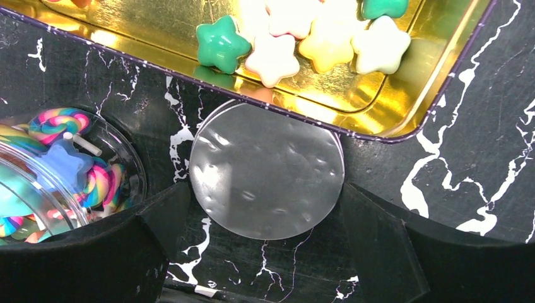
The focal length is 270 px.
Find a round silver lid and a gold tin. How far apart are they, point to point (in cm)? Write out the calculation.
Round silver lid: at (266, 159), depth ≈ 13.5 cm
Gold tin: at (350, 94), depth ≈ 13.3 cm
Offset across the image ≈ 5.2 cm
Depth offset = 13.5 − 13.3 = 0.2 cm
Distance = √(offset across the image² + depth offset²) = √(5.2² + 0.2²) = 5.2 cm
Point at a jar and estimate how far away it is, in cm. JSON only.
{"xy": [73, 179], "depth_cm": 11.7}
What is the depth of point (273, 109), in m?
0.087
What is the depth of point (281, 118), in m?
0.127
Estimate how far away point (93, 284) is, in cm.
6.8
